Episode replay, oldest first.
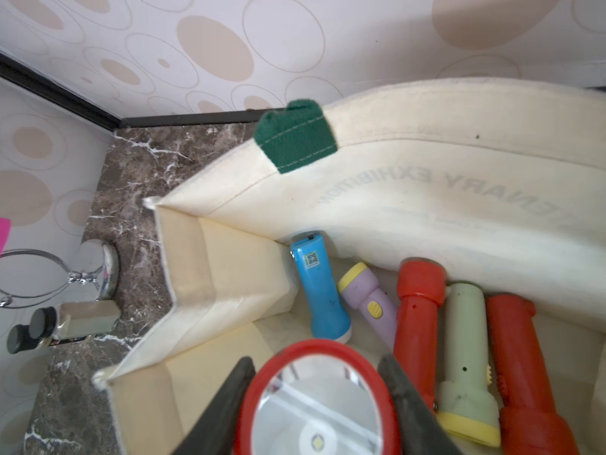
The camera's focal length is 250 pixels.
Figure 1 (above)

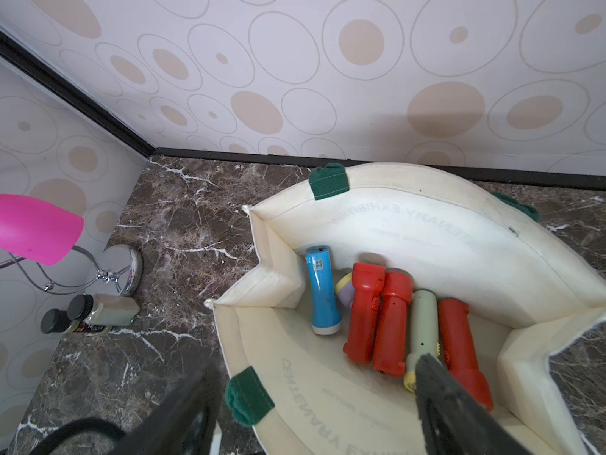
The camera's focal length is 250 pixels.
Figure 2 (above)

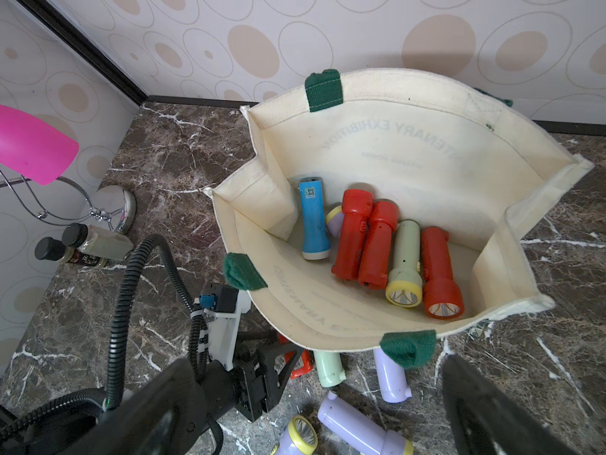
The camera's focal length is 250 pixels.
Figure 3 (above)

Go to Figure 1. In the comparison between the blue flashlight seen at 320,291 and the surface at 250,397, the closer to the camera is the surface at 250,397.
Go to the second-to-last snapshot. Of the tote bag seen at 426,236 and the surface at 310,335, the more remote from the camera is the surface at 310,335.
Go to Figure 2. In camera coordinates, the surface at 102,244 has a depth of 72 centimeters.
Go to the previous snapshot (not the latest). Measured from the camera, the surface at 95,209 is 69 centimeters away.
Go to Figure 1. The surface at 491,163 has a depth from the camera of 12 centimeters.
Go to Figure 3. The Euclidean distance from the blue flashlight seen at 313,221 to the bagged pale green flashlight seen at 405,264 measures 15 centimeters.
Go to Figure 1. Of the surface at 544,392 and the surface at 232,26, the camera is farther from the surface at 232,26.
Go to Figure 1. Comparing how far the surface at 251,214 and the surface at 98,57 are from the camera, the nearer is the surface at 251,214.
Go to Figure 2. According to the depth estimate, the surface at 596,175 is 37 centimeters from the camera.
